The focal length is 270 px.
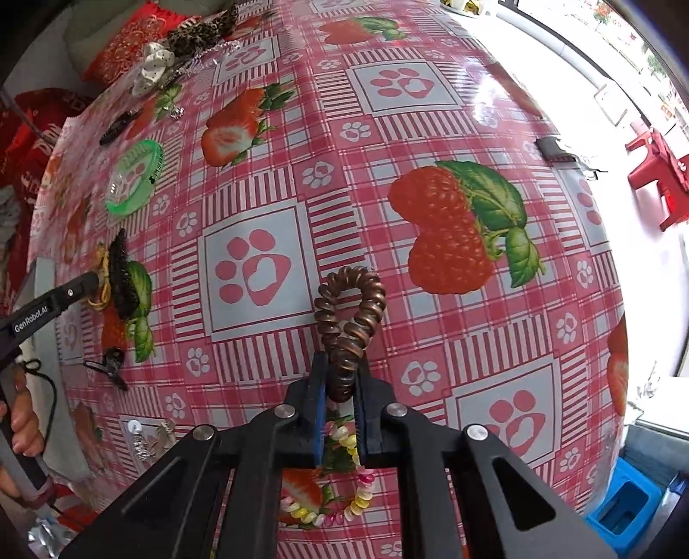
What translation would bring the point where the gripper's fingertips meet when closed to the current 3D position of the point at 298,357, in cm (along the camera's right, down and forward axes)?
(-2.1, -0.4, 0.5)

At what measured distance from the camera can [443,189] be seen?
0.134m

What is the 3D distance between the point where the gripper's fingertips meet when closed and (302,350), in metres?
0.021

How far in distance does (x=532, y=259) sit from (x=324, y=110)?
16.6cm

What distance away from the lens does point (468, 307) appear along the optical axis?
125 mm

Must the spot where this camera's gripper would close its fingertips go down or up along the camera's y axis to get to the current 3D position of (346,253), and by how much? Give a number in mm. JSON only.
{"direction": "up", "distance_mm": 57}

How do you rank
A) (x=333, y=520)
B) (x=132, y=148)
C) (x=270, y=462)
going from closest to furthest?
(x=270, y=462) < (x=333, y=520) < (x=132, y=148)

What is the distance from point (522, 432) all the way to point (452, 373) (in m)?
0.064

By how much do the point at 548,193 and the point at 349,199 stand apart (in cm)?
13.5

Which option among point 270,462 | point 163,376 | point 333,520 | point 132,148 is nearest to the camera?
point 270,462

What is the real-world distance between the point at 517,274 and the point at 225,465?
6.23 inches

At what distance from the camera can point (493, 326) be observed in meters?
0.122

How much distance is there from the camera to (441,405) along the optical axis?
0.396 ft

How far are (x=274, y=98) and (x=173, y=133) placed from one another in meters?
0.107

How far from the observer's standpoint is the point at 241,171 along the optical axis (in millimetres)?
156

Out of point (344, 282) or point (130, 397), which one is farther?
point (130, 397)

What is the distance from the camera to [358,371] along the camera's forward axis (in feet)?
0.330

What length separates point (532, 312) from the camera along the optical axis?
11.9cm

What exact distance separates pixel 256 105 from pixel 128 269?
165 mm

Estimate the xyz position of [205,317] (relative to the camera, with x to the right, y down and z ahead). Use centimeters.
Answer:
(-8.0, 1.4, 14.7)

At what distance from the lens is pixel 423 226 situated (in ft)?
0.438

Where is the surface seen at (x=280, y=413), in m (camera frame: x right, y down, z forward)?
(-0.017, 0.036, 0.073)

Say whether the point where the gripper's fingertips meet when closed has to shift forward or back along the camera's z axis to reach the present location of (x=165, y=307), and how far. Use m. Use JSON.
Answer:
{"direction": "forward", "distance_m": 0.024}

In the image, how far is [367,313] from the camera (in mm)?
115

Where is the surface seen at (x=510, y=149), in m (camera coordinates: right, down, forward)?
(0.117, -0.098, 0.132)

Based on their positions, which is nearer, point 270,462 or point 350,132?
point 270,462

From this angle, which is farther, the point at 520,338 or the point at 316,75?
the point at 316,75
